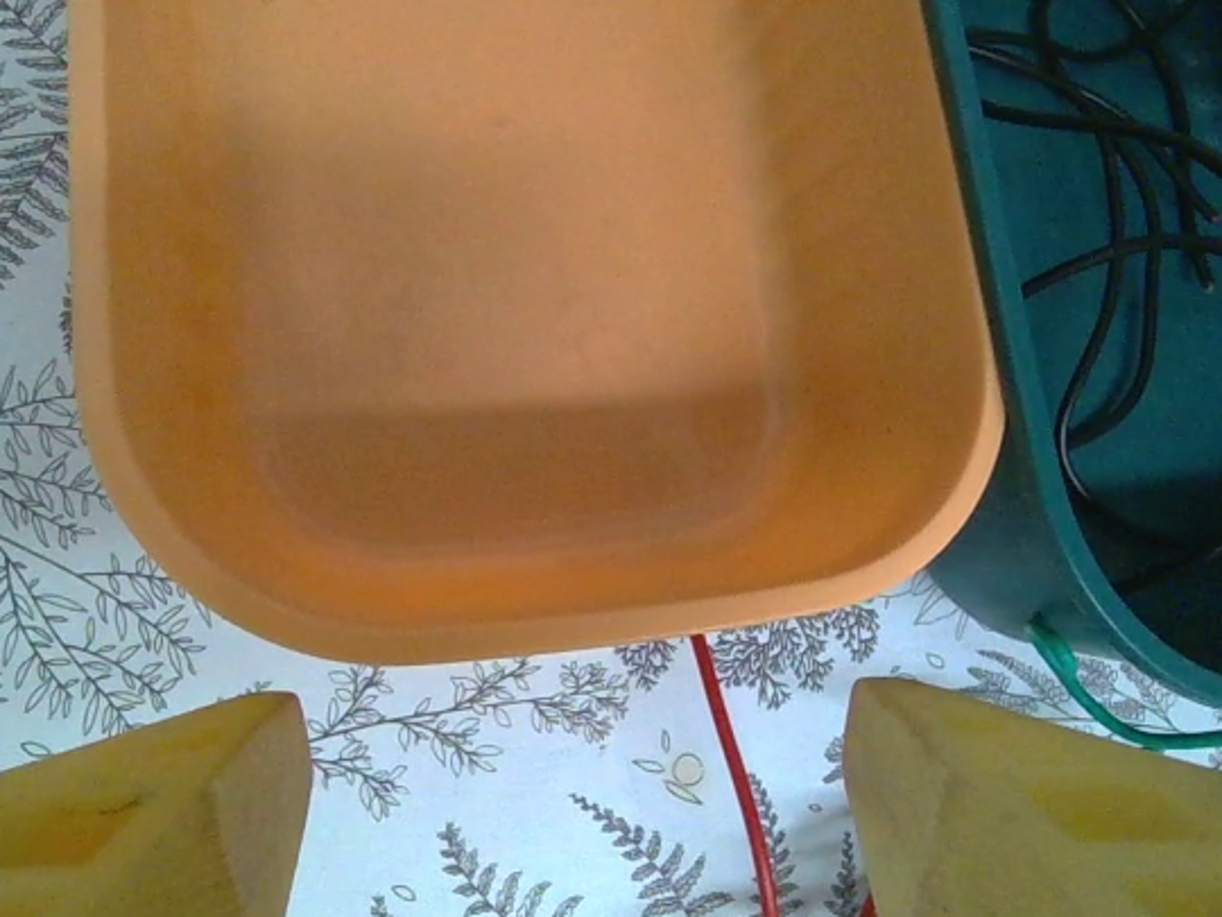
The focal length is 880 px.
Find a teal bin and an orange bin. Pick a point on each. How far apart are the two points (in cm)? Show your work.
Teal bin: at (1037, 560), depth ≈ 16.6 cm
Orange bin: at (530, 311), depth ≈ 21.3 cm
Offset in the image plane ≈ 11.1 cm
Depth offset = 21.3 - 16.6 = 4.7 cm
Total distance = √(offset in the image plane² + depth offset²) = √(11.1² + 4.7²) = 12.1 cm
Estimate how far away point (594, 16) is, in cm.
23.4
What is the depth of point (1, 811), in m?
0.069
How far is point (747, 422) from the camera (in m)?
0.219
